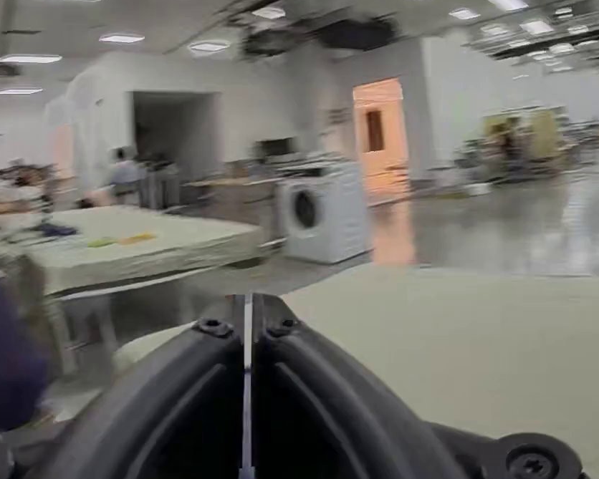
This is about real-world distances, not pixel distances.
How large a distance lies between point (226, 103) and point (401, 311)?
19.619 ft

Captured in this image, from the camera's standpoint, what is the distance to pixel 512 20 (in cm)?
667.2

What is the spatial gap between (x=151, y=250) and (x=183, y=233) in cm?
31.7

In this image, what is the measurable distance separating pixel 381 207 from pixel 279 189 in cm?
249.7

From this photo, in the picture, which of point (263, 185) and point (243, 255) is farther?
point (263, 185)

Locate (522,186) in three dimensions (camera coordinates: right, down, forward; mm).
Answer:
(3615, -647, 6014)

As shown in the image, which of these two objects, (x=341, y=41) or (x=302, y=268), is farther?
(x=341, y=41)

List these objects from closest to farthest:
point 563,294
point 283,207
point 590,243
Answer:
point 563,294 < point 590,243 < point 283,207

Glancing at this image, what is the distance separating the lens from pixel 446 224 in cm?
446.9

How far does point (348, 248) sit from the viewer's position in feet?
11.917

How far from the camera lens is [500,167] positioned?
6.752 meters

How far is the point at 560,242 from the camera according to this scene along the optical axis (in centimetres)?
311.7

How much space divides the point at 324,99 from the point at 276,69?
1.026 metres

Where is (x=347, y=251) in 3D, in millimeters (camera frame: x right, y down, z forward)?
(418, 115, 3621)

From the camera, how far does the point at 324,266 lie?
3.401 metres

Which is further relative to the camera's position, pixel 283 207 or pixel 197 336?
pixel 283 207

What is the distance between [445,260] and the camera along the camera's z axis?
3.199 meters

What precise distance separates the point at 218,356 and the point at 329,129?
726.3 centimetres

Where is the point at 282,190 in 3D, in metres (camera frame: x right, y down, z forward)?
(-0.155, -0.449, 3.764)

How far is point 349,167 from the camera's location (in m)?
3.516

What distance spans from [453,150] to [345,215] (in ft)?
14.291

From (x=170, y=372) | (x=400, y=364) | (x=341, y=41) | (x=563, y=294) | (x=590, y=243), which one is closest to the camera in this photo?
(x=170, y=372)

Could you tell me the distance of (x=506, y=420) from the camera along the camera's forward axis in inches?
25.07
